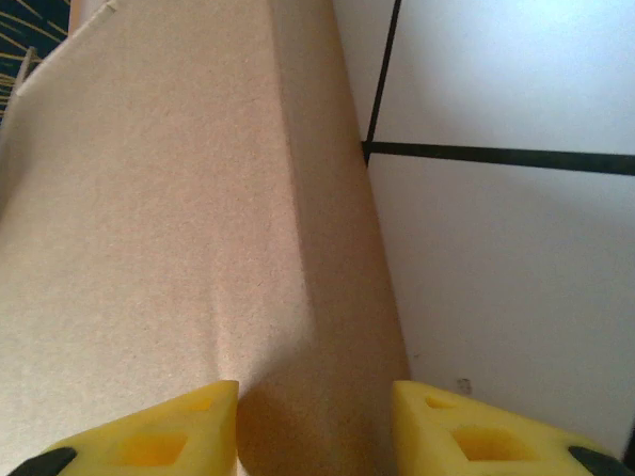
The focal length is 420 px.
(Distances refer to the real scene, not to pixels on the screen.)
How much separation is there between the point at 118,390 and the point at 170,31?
0.470 ft

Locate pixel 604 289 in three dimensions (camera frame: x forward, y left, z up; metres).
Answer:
(0.082, -0.056, -0.010)

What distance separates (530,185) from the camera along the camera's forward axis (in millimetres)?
97

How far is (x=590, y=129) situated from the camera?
87mm

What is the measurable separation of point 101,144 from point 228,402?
0.158 meters

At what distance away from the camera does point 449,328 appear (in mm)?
113

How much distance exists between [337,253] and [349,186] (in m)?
0.029

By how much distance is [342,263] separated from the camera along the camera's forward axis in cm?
11.3

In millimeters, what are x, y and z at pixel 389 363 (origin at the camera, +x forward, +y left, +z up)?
(112, -19, -34)

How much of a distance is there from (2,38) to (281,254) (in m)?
0.729

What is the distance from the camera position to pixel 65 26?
63.7 centimetres

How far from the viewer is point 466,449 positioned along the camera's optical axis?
7.0 centimetres

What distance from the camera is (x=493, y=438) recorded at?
0.229ft

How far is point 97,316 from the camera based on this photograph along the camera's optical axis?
0.163 metres

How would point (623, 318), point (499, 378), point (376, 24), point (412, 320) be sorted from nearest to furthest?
point (623, 318) → point (499, 378) → point (412, 320) → point (376, 24)

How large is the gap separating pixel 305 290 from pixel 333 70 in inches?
3.73

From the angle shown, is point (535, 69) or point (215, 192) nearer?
point (535, 69)

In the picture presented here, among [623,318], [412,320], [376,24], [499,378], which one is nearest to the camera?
[623,318]

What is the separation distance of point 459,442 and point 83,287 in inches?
6.35

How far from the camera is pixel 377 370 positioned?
10.5cm

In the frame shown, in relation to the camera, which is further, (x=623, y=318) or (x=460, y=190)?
(x=460, y=190)

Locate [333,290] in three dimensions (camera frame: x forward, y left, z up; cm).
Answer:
(10.5, -0.4, -1.3)

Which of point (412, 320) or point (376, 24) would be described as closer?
point (412, 320)
